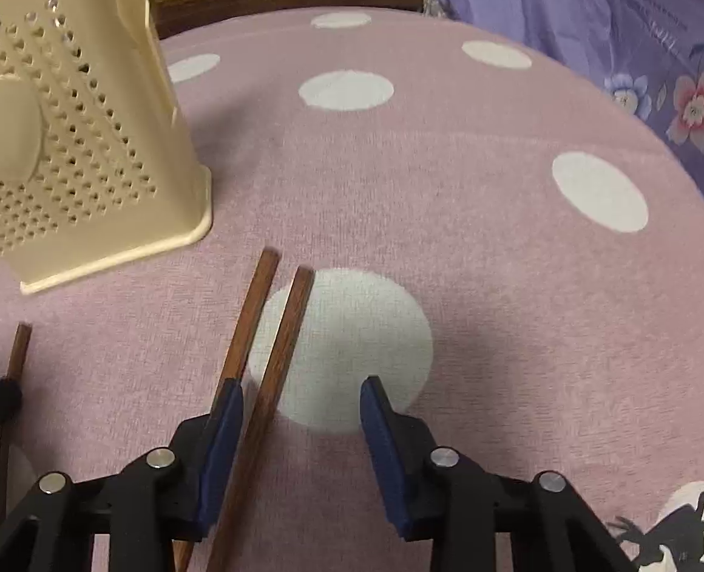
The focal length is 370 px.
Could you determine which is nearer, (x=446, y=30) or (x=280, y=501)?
(x=280, y=501)

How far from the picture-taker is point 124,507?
5.3 cm

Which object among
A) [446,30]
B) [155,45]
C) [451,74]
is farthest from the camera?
[446,30]

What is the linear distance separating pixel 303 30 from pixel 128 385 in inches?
15.57

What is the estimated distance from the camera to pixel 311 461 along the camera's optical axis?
117mm

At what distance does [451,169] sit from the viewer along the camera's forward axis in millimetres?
195

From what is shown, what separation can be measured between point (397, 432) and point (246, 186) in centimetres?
15.5

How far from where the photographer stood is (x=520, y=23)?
1.545 feet

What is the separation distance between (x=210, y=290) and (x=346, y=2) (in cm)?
60.3

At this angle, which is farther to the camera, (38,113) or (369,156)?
(369,156)

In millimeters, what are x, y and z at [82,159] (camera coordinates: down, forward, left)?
(-53, 115, 106)

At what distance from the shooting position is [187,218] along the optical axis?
0.164m

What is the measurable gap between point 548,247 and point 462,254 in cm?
4.7

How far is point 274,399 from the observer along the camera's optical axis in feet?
0.420

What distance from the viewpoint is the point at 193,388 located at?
0.132m

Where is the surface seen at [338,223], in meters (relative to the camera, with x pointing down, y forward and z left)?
(-0.029, 0.175, 0.006)

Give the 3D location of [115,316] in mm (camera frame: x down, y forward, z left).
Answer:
(14, 151, 111)

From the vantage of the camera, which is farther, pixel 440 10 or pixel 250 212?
pixel 440 10

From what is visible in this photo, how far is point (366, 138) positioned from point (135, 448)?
0.203m

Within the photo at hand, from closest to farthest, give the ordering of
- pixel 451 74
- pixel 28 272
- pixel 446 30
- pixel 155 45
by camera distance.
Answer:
1. pixel 155 45
2. pixel 28 272
3. pixel 451 74
4. pixel 446 30

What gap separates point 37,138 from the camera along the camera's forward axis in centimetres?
9.6

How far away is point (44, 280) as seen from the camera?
6.27 inches

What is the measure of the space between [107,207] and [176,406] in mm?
94
